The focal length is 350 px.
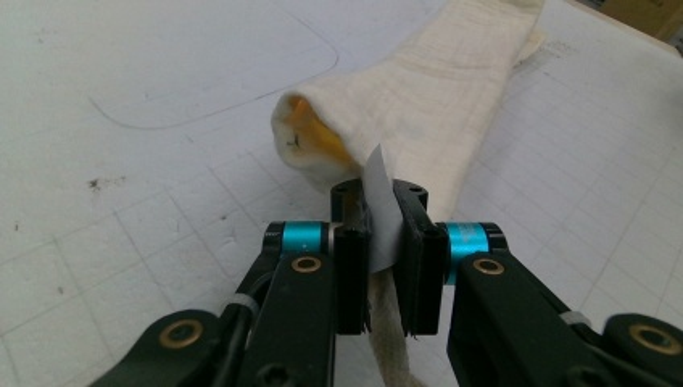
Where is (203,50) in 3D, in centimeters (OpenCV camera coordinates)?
(-8.3, -8.6, 20.9)

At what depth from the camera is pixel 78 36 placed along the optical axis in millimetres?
197

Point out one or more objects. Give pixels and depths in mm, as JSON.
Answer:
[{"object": "white tag", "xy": [382, 213], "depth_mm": 90}]

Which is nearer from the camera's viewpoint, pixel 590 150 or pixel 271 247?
pixel 271 247

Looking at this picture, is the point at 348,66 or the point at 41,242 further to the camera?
the point at 348,66

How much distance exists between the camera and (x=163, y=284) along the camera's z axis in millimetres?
119

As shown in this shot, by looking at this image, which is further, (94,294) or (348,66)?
(348,66)

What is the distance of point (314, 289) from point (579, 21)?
1.452 feet

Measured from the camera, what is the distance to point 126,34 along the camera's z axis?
0.206 m

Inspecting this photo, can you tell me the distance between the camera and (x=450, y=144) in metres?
0.178

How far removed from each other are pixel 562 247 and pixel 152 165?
0.618ft

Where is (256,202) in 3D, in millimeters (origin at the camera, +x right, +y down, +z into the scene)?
(-36, 4, 147)

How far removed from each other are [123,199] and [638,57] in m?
0.440

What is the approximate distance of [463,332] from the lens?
68mm

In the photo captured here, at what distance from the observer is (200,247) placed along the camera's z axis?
0.426 feet

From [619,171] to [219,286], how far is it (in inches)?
9.08

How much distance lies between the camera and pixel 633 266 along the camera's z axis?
0.162 meters

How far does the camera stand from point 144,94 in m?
0.176
